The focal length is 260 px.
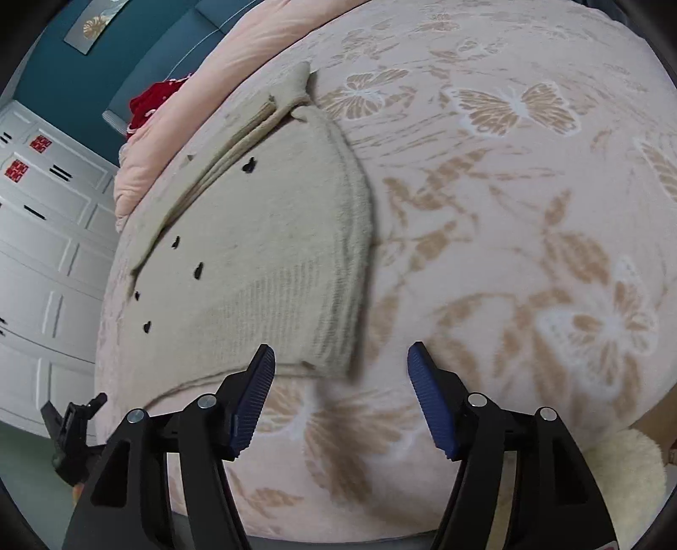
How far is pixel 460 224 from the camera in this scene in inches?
5.07

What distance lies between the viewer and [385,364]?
0.13m

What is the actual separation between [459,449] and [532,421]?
3.0 cm

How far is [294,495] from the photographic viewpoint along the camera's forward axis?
0.12m

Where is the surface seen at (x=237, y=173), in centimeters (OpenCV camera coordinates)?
(-12.5, -13.4, 28.2)

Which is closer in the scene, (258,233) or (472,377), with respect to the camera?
(472,377)

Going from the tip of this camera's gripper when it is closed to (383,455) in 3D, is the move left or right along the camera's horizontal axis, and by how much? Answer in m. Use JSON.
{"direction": "right", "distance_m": 0.021}

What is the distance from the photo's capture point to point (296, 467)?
0.13 m

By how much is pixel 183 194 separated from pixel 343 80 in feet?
0.96

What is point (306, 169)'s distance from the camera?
199 mm

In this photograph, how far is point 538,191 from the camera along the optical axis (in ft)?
0.35

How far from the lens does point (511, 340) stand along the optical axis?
95mm

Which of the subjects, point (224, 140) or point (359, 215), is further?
point (224, 140)

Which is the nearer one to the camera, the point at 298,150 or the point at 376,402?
the point at 376,402

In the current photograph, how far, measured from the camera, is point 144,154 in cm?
72.1

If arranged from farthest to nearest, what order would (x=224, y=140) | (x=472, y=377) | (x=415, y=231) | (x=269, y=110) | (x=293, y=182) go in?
(x=224, y=140), (x=269, y=110), (x=293, y=182), (x=415, y=231), (x=472, y=377)

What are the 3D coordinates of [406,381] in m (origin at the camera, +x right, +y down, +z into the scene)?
(0.032, 0.047, 0.118)

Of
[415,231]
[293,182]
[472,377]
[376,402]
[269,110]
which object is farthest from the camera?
[269,110]

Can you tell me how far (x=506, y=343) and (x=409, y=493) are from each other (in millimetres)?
88

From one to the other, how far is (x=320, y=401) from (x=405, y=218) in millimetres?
117

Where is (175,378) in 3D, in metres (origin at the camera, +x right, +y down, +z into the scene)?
(-0.164, 0.094, 0.213)

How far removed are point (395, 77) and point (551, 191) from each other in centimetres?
22.5

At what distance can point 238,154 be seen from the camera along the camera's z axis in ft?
0.99

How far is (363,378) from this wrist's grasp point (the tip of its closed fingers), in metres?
0.02

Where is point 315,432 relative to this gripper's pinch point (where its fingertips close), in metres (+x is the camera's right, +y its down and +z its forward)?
(-0.015, 0.048, 0.003)

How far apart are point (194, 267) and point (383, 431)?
245mm

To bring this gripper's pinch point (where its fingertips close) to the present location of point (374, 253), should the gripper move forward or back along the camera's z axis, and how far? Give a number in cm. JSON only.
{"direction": "forward", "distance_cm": 2.4}
